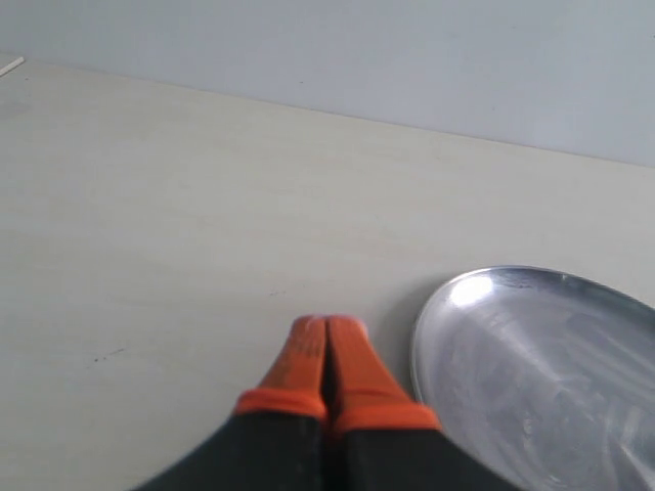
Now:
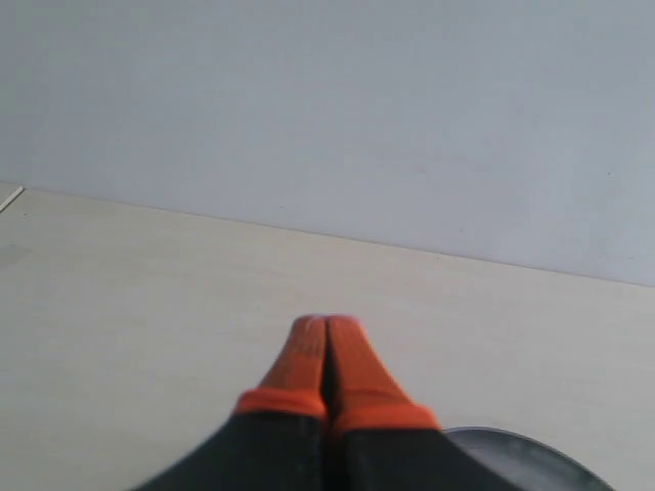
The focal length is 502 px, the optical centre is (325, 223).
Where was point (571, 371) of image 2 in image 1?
[619, 233]
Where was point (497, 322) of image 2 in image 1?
[536, 191]
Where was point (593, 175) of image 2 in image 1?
[640, 35]
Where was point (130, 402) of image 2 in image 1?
[147, 232]
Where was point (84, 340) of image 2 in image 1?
[94, 180]
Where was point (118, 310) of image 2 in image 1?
[129, 159]
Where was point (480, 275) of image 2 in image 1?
[514, 154]
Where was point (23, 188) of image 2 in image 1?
[23, 59]
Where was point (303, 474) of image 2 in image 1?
on the gripper
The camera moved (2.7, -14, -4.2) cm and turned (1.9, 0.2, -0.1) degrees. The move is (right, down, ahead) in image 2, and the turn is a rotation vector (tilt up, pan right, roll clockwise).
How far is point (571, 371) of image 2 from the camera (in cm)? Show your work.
Same point in image 1: (619, 233)
Lens distortion: small
Corrected for the turn = (619, 233) rotated by (-1.9, -0.2, 0.1) degrees = (617, 250)
Shift in y = 250 - 371 = -121 px
Pixels from centre = 250 - 223 = 27 px
Depth = (focal length · move down - pixels from centre · move ahead) / shift = (502 · (-14) - 27 · (-4.2)) / (-121) = (-7028 - (-113.4)) / (-121) = -6914.6 / (-121) = 57.1 cm
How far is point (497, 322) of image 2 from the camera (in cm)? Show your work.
Same point in image 1: (536, 191)
Lens distortion: small
Corrected for the turn = (536, 191) rotated by (-1.9, -0.2, 0.1) degrees = (534, 208)
Shift in y = 208 - 322 = -114 px
Pixels from centre = 208 - 223 = -15 px
Depth = (focal length · move down - pixels from centre · move ahead) / shift = (502 · (-14) - (-15) · (-4.2)) / (-114) = (-7028 - 63) / (-114) = -7091 / (-114) = 62.2 cm
